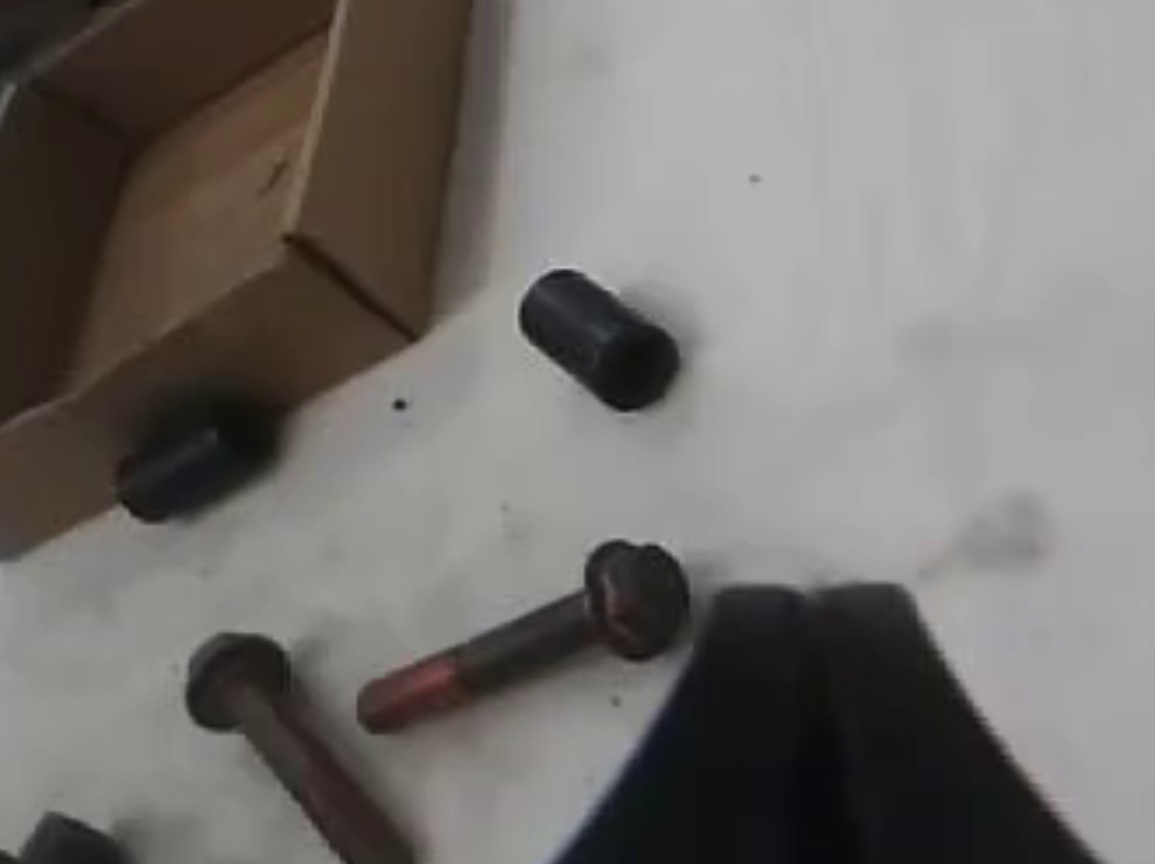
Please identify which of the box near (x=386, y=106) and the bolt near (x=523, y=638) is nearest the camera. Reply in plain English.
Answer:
Measured from the camera, the closer of the box near (x=386, y=106) and the bolt near (x=523, y=638) is the bolt.
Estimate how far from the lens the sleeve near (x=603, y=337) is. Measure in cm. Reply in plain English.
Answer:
The depth of the sleeve near (x=603, y=337) is 32cm.
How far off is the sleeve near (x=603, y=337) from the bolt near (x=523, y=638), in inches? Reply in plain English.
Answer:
From the bolt near (x=523, y=638) to the sleeve near (x=603, y=337) it is 2in.
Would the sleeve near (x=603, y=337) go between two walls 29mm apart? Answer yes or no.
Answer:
Yes.
